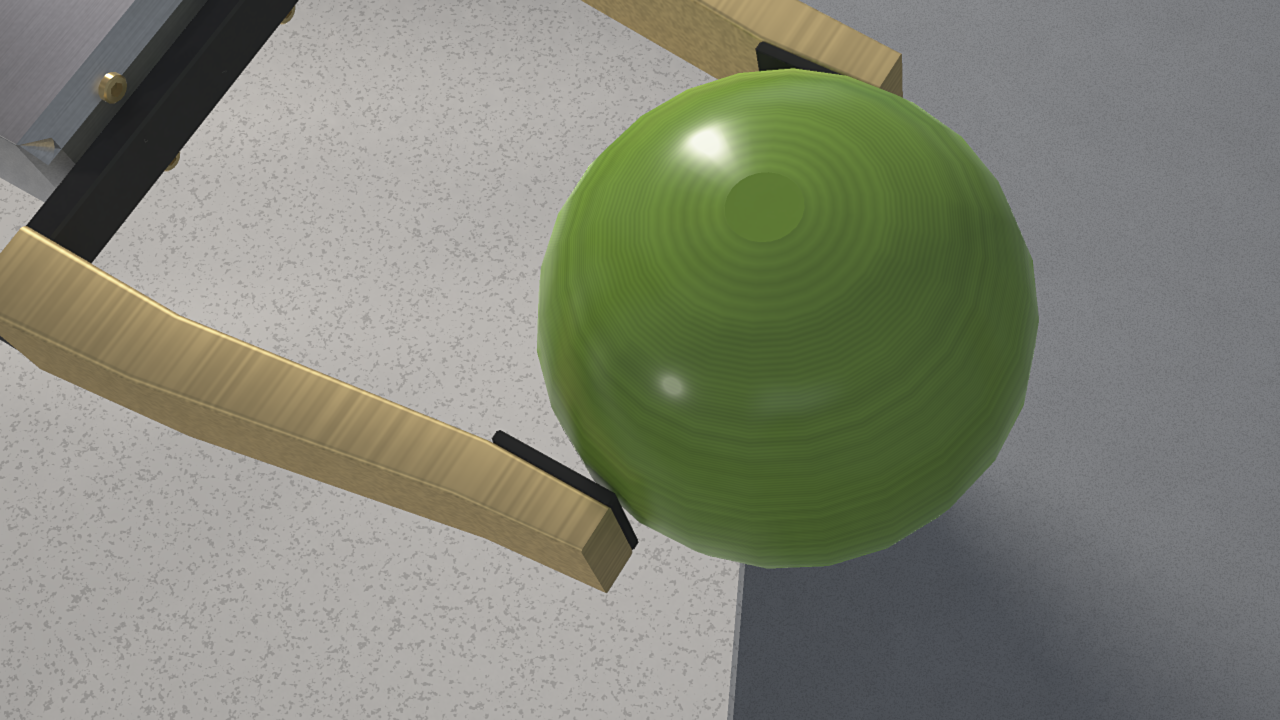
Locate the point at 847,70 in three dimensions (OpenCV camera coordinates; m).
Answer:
(0.031, -0.043, 0.245)

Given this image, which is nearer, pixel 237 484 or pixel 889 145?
pixel 889 145

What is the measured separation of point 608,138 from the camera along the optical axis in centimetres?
68.0

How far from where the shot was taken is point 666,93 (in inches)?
27.33

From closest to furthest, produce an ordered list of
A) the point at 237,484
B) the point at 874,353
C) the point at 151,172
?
the point at 874,353
the point at 151,172
the point at 237,484

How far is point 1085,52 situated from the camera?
158.6cm

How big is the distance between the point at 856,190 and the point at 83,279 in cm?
11.9

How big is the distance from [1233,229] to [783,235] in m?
1.368

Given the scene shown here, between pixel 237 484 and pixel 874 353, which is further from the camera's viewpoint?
pixel 237 484

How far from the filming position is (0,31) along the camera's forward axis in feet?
0.880

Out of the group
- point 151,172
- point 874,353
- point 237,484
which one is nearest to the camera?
point 874,353

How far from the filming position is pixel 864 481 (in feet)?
0.684

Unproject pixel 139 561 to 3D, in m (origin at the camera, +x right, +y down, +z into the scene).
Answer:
(-0.174, 0.070, 0.573)

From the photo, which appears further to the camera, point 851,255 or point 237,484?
point 237,484

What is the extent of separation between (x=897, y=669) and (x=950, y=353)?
1069 mm

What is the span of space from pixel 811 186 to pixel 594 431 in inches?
1.70

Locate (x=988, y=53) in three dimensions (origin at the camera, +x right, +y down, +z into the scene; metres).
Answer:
(0.335, -0.295, 1.585)

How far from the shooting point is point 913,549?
1.292 meters

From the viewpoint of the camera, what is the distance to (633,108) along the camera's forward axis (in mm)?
689

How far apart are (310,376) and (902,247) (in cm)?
8.8

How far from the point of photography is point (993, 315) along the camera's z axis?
21.0 cm

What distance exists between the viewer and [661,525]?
0.738 ft

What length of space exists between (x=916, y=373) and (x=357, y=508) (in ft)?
1.335
